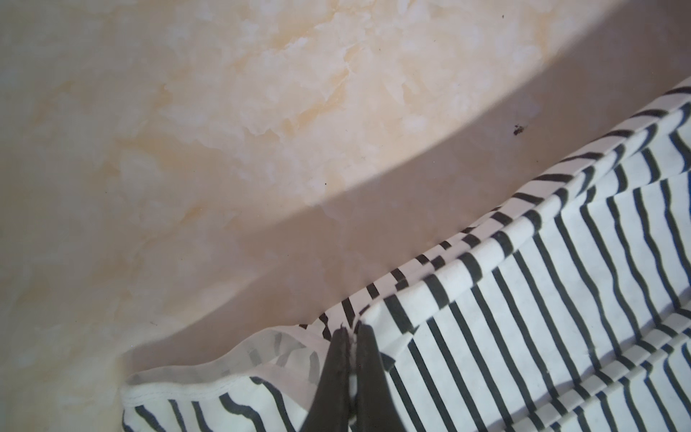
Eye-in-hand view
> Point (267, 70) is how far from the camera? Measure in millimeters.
About 164 mm.
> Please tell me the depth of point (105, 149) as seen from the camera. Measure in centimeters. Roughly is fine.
About 16 cm.
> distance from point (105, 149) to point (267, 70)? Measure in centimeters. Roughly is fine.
About 11 cm.
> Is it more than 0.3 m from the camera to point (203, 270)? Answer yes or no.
No.
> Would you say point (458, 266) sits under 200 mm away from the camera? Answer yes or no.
Yes.
